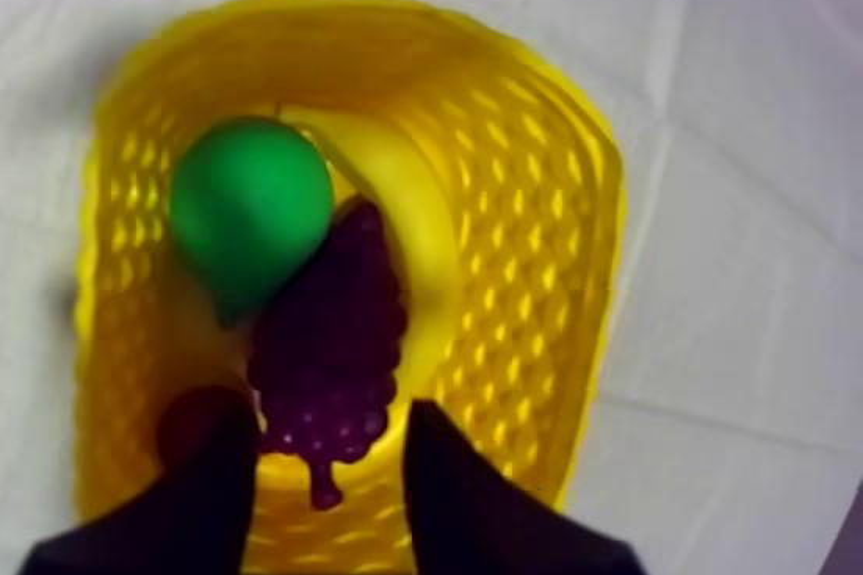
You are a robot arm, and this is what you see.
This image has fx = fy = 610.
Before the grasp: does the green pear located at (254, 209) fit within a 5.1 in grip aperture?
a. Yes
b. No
a. Yes
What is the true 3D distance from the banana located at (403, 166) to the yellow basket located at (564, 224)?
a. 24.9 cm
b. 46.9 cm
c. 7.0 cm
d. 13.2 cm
c. 7.0 cm
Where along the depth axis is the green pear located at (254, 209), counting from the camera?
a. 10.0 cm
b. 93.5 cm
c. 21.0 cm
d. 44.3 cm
c. 21.0 cm
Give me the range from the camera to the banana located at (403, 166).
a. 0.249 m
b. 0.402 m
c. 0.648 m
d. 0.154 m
a. 0.249 m
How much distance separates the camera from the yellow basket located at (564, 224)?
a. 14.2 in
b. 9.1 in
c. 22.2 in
b. 9.1 in
